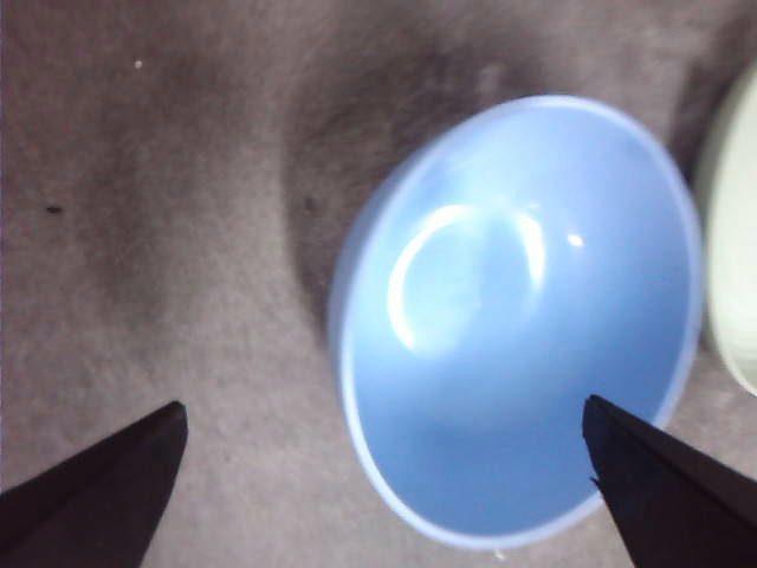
Is the blue bowl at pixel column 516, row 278 on the gripper's right or left side?
Right.
Would the gripper still be short of the blue bowl after advancing 7 in in the direction it points?
No.
